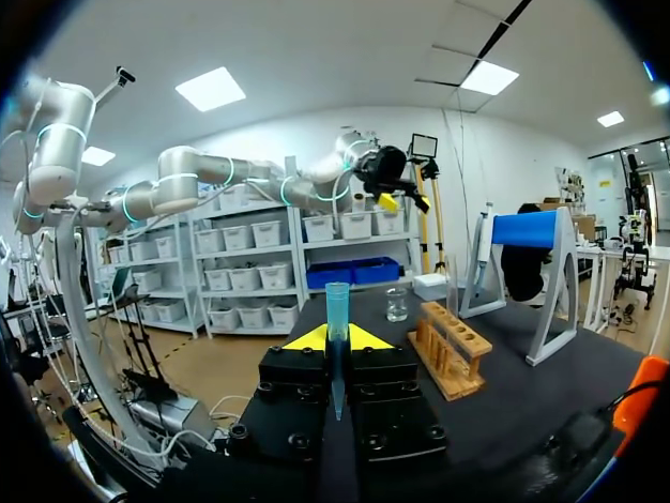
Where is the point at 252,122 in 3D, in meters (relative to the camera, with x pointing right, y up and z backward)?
(-1.124, 1.719, -2.531)

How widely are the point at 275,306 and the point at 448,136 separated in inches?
118.11

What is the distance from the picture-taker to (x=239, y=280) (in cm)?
212.2

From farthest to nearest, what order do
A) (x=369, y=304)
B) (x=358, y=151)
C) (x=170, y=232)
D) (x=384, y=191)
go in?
(x=170, y=232), (x=369, y=304), (x=358, y=151), (x=384, y=191)

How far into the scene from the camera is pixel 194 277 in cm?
248.4

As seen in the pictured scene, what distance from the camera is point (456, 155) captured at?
2.466m

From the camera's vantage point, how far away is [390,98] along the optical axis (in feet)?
7.527

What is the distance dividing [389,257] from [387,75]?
6.663 feet

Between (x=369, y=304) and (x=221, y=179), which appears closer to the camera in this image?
(x=221, y=179)

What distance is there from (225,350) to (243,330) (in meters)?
0.316

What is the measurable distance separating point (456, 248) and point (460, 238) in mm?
149

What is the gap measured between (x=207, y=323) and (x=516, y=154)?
486.5 cm

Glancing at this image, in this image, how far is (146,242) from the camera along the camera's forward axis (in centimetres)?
225.9

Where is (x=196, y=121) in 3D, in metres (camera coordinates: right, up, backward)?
(-1.798, 1.651, -2.145)

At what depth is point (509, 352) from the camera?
310mm

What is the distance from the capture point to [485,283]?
8.187 feet

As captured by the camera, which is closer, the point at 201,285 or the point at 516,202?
the point at 201,285

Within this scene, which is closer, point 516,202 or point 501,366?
point 501,366

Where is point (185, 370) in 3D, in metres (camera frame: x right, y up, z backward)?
(-1.322, -1.066, -1.469)

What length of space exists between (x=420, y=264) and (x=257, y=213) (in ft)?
6.464

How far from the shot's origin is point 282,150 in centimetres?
254.0

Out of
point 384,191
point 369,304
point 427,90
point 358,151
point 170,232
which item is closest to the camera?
point 384,191

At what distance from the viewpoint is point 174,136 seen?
2321mm
